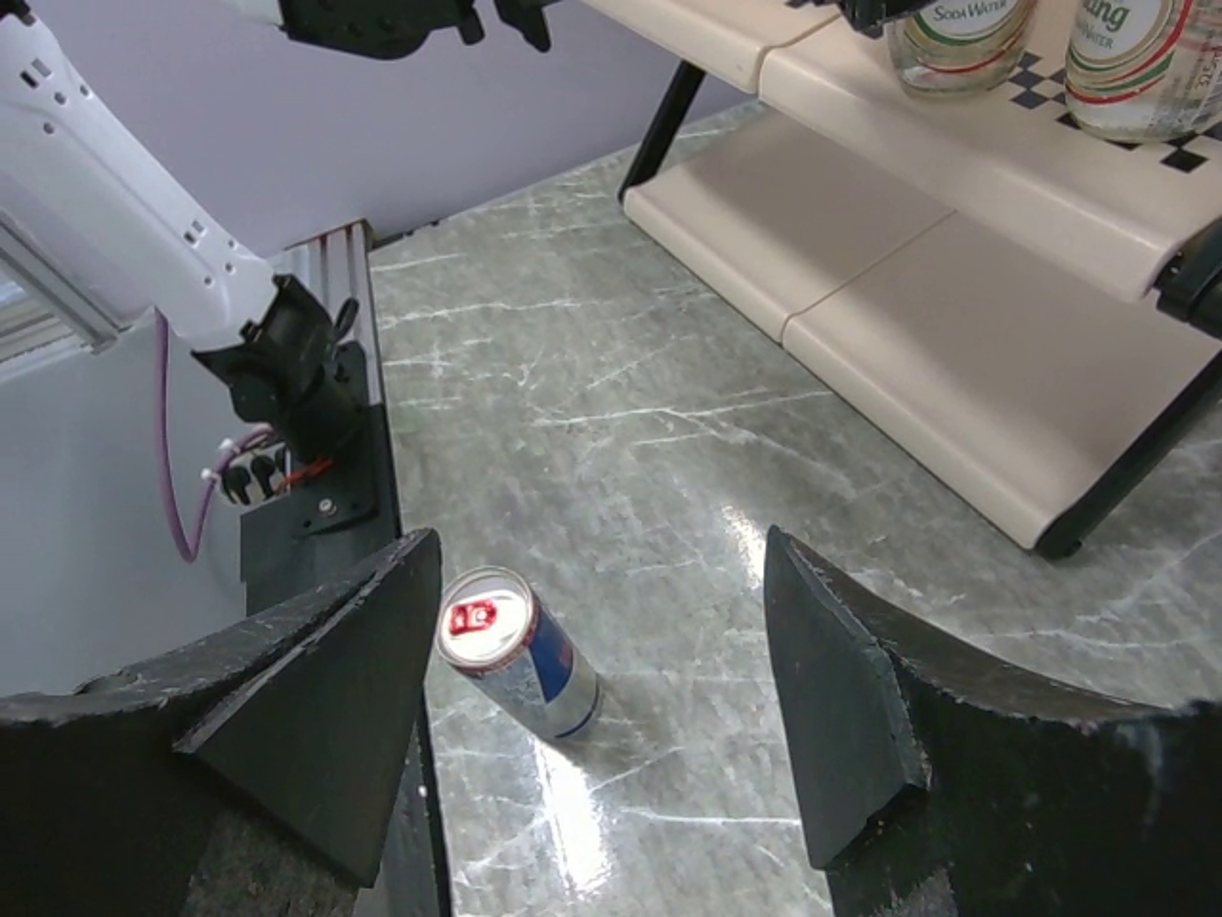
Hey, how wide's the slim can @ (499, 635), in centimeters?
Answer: Maybe 4.7 cm.
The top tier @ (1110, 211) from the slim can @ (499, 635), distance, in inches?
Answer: Straight line: 12.2 in.
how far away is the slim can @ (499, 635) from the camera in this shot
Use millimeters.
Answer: Its depth is about 351 mm.
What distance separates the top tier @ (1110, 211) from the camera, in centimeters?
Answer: Looks like 28.7 cm.
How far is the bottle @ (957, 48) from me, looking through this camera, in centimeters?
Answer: The depth is 32.8 cm.
